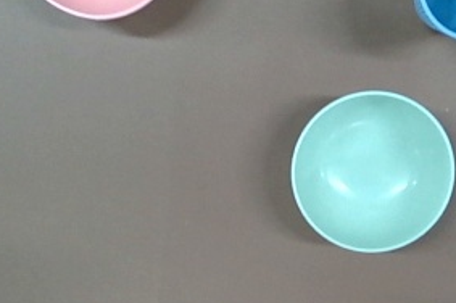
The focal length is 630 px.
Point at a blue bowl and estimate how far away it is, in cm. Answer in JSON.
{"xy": [373, 157], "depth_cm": 56.0}
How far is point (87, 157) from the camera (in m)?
0.565
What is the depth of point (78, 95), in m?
0.554
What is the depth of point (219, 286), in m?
0.590
